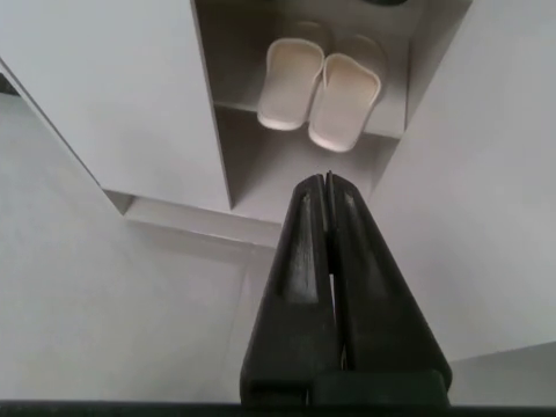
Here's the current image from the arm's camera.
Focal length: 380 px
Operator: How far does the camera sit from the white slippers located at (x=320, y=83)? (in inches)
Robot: ~23.2 in
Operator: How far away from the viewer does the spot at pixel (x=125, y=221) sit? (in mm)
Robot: ~925 mm
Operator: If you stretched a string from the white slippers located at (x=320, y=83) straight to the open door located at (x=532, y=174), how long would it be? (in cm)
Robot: ~37.5 cm
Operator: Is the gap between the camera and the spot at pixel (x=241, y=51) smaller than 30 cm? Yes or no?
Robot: no
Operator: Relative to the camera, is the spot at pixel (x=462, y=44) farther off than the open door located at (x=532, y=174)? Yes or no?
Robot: yes
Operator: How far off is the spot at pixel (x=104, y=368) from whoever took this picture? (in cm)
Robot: ~79.1 cm
